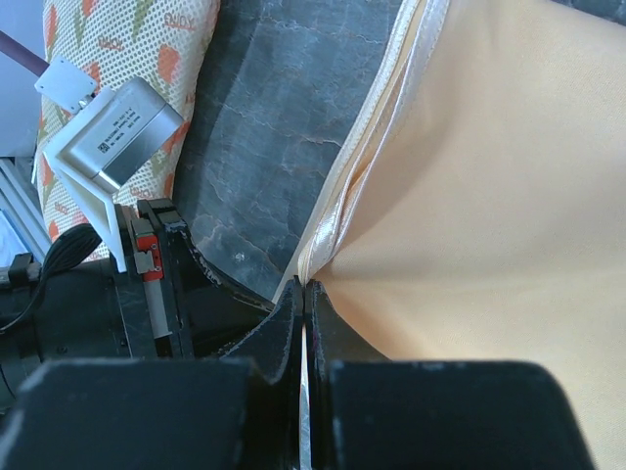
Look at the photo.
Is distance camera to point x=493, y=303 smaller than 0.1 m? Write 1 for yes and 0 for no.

0

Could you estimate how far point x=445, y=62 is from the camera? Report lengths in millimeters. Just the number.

172

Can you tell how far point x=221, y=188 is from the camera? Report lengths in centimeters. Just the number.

27.8

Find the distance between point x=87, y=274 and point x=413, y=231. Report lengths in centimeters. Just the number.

15.5

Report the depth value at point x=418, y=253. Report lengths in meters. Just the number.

0.190

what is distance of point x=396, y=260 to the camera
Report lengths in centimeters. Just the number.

19.5

